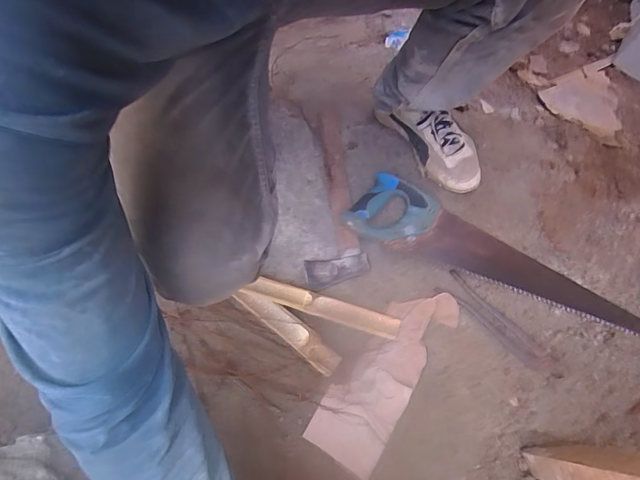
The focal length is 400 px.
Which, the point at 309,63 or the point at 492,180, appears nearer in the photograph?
the point at 492,180

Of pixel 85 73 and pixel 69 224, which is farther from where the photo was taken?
pixel 69 224

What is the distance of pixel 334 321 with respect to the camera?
1.999 ft

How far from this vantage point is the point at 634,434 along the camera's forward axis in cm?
53.6

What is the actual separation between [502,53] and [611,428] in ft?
1.745

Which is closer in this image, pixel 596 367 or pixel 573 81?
pixel 596 367

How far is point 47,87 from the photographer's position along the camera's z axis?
0.172 meters

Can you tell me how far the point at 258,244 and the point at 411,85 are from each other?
358mm

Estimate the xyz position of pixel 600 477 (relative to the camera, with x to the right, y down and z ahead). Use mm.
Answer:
(294, 248, 400)

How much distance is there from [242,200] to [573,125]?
795mm

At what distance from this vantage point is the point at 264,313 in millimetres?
617

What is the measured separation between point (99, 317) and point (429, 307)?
1.578 ft

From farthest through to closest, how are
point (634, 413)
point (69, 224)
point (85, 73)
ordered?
point (634, 413), point (69, 224), point (85, 73)

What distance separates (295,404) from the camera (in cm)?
59.2

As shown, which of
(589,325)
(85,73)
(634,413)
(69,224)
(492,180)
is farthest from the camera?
(492,180)

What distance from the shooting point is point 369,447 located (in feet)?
1.794

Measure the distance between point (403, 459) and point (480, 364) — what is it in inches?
6.98

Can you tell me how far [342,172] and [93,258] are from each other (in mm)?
487

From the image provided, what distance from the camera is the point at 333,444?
1.833 ft

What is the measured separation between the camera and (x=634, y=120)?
919 millimetres

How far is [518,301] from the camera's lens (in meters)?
0.613

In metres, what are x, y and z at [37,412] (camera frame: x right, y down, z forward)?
(-0.411, 0.252, 0.603)

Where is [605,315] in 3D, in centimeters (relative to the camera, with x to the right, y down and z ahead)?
(45.8, 12.0, 61.2)
